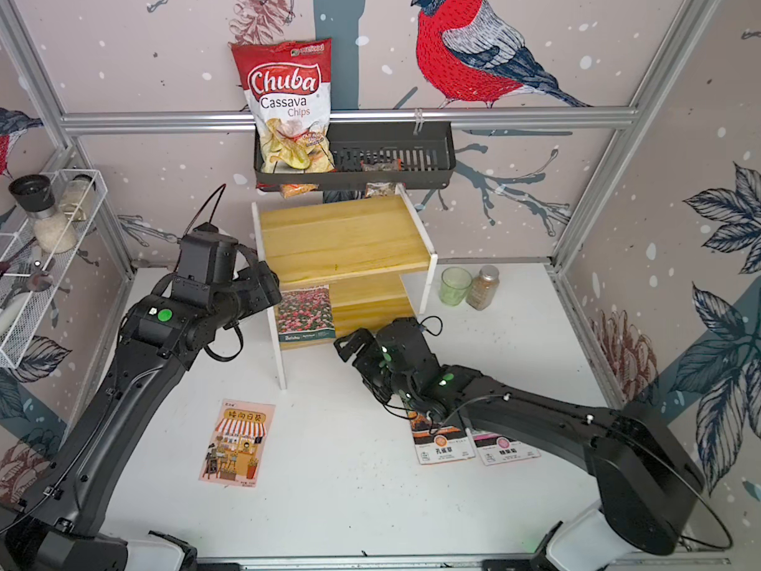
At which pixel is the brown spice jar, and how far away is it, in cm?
(482, 289), 107.3 cm
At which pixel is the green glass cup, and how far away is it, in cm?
(455, 281), 113.9 cm
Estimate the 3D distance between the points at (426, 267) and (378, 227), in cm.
12.6
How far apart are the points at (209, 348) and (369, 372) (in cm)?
29.1
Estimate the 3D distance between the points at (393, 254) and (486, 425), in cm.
32.4
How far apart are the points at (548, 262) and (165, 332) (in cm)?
113.0
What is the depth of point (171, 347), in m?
0.469
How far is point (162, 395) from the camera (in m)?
0.474
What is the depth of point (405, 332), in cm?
66.5
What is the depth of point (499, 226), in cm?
122.4
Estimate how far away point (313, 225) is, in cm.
83.9
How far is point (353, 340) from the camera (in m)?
0.775
